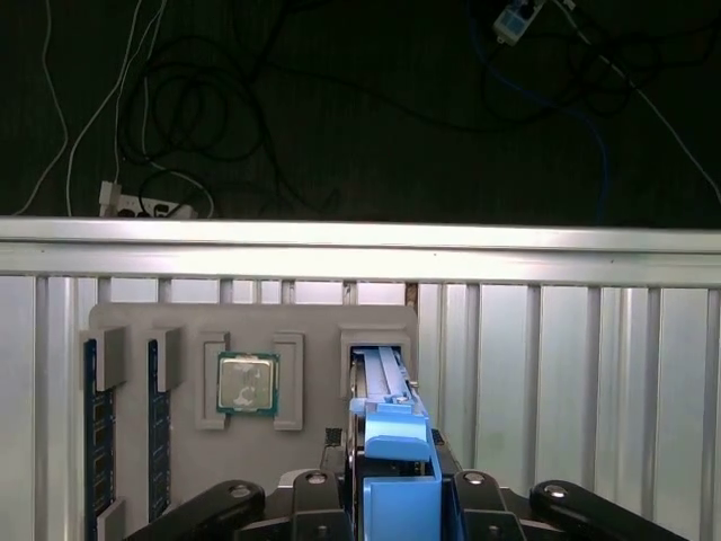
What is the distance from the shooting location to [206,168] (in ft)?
3.651

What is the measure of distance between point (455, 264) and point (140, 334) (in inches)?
8.01

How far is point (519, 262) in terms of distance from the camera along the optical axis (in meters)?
0.288

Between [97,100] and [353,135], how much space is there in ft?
2.136

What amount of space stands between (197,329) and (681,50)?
4.524 ft

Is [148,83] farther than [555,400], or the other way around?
[148,83]

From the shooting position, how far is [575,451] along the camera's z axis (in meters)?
0.290

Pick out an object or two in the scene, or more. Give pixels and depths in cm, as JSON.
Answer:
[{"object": "power strip", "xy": [148, 206], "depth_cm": 109.9}, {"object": "processor", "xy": [248, 383], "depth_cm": 26.6}, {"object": "dark floor", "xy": [338, 135], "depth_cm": 111.2}, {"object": "disk", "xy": [393, 434], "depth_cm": 13.0}, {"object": "gray tray", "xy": [259, 319], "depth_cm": 27.6}, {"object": "ribbed metal counter", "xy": [563, 396], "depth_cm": 28.9}]

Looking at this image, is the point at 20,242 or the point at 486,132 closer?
the point at 20,242

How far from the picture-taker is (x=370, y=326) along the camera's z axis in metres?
0.270

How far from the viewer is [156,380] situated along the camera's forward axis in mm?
258

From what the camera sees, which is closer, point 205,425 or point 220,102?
point 205,425

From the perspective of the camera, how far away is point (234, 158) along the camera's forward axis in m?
1.112

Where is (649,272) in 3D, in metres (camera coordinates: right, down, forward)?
(0.189, -0.003, 0.288)

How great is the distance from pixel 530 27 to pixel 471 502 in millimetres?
1279

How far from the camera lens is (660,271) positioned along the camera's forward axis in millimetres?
288

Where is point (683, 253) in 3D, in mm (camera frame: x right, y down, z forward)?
(211, -15, 288)

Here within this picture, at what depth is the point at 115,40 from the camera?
110.7 cm
